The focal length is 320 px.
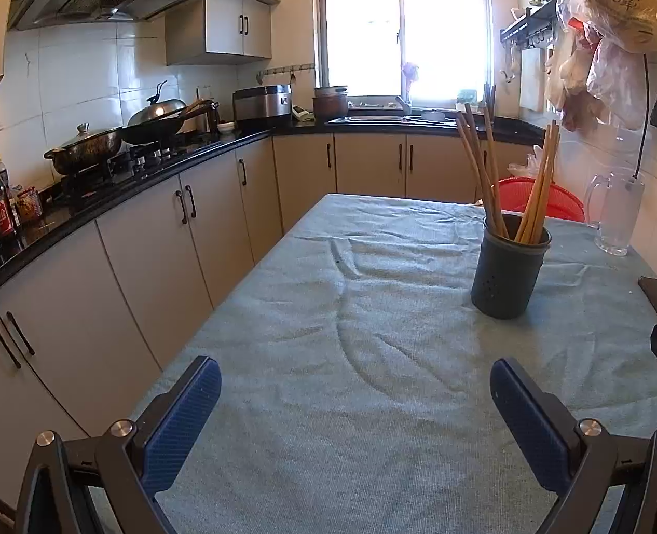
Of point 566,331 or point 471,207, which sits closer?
point 566,331

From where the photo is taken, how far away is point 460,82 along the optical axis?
5.543ft

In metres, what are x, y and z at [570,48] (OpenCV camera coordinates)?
(0.813, -0.768, 0.662)

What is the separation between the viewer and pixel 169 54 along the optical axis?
132.4 centimetres

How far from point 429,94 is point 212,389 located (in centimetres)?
217.5

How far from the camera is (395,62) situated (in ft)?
5.827

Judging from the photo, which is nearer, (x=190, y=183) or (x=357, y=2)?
(x=190, y=183)

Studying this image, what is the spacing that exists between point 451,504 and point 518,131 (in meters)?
1.744

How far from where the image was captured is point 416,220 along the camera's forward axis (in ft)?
1.898

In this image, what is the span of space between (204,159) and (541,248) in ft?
3.952

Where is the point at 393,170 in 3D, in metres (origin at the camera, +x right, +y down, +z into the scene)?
(0.325, -0.488, 1.546)

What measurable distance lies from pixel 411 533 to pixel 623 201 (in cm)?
62.3

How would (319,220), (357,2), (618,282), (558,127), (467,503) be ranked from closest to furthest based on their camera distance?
1. (467,503)
2. (558,127)
3. (618,282)
4. (319,220)
5. (357,2)

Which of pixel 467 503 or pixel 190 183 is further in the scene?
pixel 190 183

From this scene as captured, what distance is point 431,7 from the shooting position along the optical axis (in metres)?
1.485

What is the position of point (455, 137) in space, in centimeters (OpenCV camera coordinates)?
(60.3, -62.7, 136.2)

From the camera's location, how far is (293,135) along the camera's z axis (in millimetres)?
1604

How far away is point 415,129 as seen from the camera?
1.405 metres

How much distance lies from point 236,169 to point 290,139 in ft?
1.318

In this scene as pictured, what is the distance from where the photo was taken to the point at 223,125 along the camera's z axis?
1678mm

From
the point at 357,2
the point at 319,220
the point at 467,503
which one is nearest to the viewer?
the point at 467,503

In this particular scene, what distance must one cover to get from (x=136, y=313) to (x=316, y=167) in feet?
3.823

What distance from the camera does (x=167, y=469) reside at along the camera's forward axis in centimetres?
6.7
